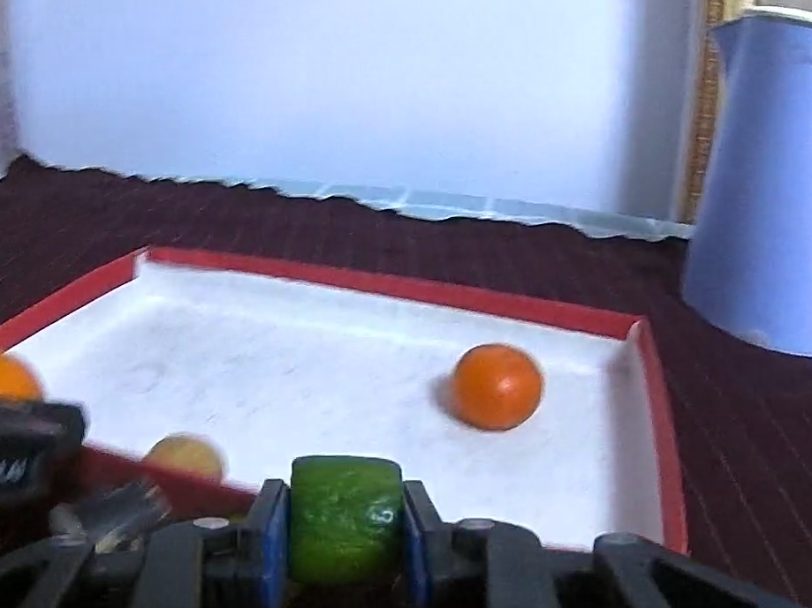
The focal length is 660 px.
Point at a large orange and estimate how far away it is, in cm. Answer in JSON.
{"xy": [497, 385], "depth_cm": 28.0}
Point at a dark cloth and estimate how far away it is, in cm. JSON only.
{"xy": [783, 441], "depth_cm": 27.9}
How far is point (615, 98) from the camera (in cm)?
77.3
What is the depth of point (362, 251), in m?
0.513
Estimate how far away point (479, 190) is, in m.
0.899
